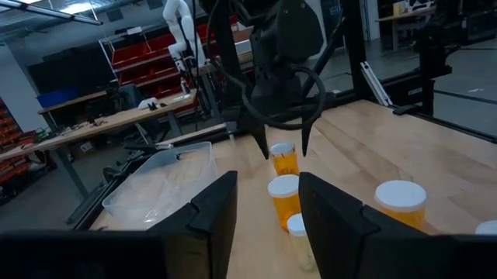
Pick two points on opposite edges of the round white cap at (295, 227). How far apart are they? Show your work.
True size ≈ 2.3 cm
Endpoints: (293, 215), (298, 236)
Apparent size = √((298 − 293)² + (236 − 215)²) = 22 px
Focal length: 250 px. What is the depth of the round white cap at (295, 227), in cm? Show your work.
Distance from the camera = focal length × true size / apparent size = 250 × 2.3 / 22 = 26.1 cm
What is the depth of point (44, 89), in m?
4.157
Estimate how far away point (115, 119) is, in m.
2.113
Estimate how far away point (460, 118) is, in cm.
210.6
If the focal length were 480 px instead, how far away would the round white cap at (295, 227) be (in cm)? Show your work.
Distance from the camera = focal length × true size / apparent size = 480 × 2.3 / 22 = 50.2 cm
